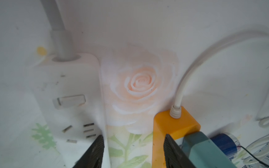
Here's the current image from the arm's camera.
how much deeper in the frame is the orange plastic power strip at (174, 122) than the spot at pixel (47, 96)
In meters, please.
0.061
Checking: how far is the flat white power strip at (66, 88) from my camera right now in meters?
0.072
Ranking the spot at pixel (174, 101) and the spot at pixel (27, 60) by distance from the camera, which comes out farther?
spot at pixel (174, 101)
